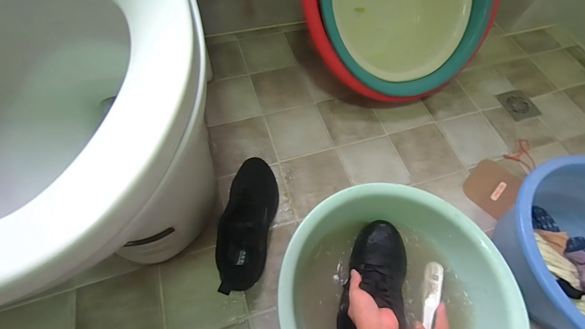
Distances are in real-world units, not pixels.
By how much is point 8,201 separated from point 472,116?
3.243 ft

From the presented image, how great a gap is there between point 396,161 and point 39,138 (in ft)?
2.372

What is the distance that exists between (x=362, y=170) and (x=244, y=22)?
0.588m

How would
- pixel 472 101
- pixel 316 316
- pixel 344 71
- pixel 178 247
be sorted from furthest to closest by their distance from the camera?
1. pixel 472 101
2. pixel 344 71
3. pixel 178 247
4. pixel 316 316

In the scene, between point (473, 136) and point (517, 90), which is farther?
point (517, 90)

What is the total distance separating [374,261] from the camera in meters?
0.520

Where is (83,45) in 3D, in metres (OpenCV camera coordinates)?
(-0.410, -0.233, 0.555)

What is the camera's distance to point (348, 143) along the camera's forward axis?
0.746m

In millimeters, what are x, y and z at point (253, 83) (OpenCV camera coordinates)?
(-113, -235, 824)

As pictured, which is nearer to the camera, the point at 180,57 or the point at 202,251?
the point at 180,57

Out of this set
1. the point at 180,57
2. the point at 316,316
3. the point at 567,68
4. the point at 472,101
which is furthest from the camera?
the point at 567,68

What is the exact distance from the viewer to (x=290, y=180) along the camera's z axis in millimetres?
688

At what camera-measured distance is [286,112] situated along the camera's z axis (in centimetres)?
77.8

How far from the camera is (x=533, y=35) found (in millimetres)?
1034

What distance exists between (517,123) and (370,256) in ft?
2.102

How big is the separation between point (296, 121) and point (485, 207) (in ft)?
1.672

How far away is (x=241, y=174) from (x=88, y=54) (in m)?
0.385

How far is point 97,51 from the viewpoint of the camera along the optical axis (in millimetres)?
578

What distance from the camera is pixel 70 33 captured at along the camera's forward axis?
0.536m

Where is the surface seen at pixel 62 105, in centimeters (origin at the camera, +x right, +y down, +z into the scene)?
(-40.8, -10.5, 50.3)

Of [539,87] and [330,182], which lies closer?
[330,182]

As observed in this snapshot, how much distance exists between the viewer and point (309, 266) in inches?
21.15

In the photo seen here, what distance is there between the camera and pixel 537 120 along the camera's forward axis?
32.30 inches
